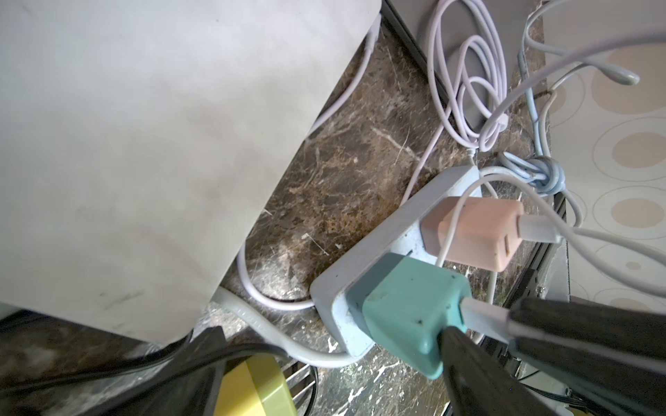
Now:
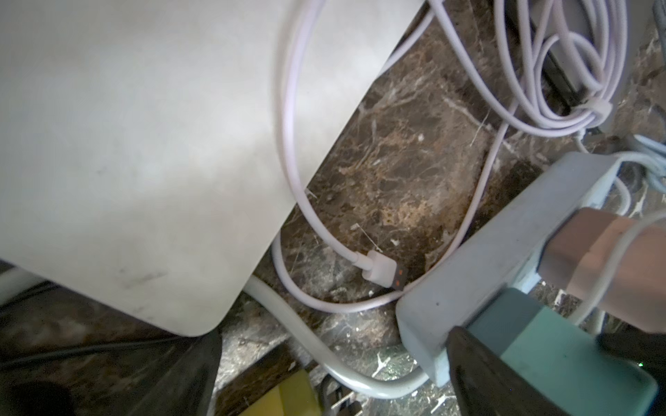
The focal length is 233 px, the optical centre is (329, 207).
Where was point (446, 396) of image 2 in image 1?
[385, 366]
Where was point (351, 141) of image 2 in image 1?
[299, 165]
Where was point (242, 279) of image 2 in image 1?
[211, 290]
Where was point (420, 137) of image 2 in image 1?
[355, 160]
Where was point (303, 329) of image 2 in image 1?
[264, 324]
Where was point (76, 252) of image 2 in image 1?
[56, 282]
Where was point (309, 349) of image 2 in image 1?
[271, 339]
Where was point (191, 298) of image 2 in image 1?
[166, 311]
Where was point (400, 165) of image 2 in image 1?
[340, 183]
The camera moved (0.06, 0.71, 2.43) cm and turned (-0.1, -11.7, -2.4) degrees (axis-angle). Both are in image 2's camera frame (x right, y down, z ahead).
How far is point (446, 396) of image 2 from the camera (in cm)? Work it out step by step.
Match in image 1: (385, 366)
Lens distortion: small, but non-square pixels can throw off triangulation
Depth ≈ 15.8 cm
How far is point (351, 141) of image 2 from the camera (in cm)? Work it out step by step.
Match in image 1: (299, 165)
Lens distortion: small
Without the rotation = (299, 165) rotated by (0.1, 11.7, 2.4) degrees = (349, 165)
Shift in y = 165 − 141 = 24 px
Pixels from centre = 165 − 207 = -42 px
Depth = (focal length × move down − pixels from centre × move ahead) ÷ shift = (233 × 0.71 − (-42) × 2.43) ÷ 24 = (165.43 − (-102.06)) ÷ 24 = 267.49 ÷ 24 = 11.1 cm
